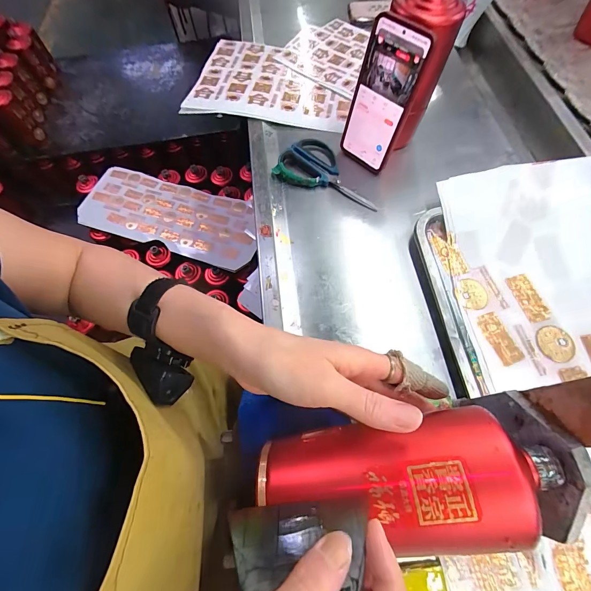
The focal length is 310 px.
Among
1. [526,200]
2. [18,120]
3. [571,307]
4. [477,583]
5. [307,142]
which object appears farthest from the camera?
[18,120]

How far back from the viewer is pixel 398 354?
24.1cm

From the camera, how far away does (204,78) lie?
1.784ft

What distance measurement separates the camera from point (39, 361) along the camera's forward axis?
18.1 cm

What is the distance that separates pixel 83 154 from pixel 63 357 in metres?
1.20

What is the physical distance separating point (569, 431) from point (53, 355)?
335 millimetres

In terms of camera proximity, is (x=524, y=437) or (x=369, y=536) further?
(x=524, y=437)

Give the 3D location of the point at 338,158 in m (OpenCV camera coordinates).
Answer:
(0.070, -0.221, 0.498)

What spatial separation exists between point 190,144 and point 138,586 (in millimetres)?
1253

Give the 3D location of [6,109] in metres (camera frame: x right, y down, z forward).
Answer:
(-0.903, -0.581, 0.963)

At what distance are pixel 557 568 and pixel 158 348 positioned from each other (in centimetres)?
39.5

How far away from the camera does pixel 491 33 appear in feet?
2.00

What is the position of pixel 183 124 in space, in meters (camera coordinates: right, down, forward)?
(-0.378, -0.579, 1.044)

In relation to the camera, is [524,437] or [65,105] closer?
[524,437]

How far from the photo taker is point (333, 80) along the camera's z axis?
570 millimetres

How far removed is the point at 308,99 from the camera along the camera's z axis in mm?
538

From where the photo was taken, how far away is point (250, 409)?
286 millimetres

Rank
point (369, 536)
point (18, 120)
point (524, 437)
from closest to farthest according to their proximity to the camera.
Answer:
point (369, 536)
point (524, 437)
point (18, 120)

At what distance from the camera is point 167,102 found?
108.8cm

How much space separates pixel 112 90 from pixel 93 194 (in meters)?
0.48

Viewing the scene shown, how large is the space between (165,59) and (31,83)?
0.47 meters

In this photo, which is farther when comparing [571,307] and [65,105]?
[65,105]

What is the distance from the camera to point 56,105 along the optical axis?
117.4cm
